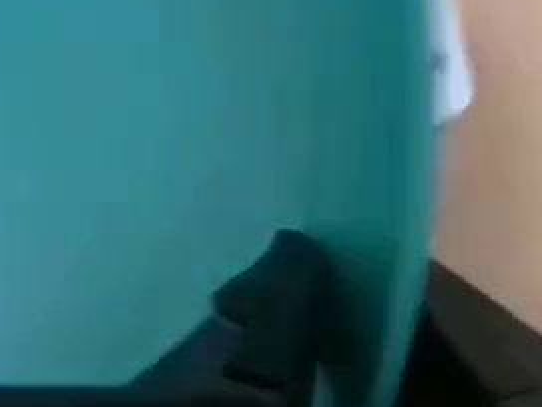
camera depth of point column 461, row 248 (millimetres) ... 123
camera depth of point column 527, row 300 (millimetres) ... 116
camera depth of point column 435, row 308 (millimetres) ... 78
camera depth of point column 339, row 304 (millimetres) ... 100
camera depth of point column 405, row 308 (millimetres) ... 83
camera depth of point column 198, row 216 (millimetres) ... 128
